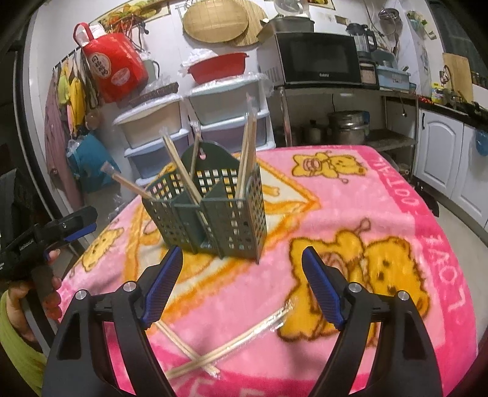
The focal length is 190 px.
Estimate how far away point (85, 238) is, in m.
1.140
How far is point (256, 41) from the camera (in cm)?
81.7
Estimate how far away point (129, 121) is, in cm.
66.6
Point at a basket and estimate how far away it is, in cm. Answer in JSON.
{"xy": [222, 226], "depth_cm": 24.8}
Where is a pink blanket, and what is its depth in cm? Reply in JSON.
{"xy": [339, 200], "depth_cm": 33.9}
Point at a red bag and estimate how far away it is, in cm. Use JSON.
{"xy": [117, 68], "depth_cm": 59.2}
